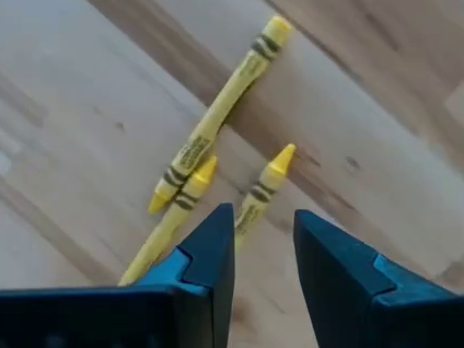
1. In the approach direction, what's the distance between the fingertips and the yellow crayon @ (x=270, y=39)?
0.039 m
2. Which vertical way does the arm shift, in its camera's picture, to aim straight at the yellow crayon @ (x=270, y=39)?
up
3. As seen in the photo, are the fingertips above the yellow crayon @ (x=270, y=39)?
no
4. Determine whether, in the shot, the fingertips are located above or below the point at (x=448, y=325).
above
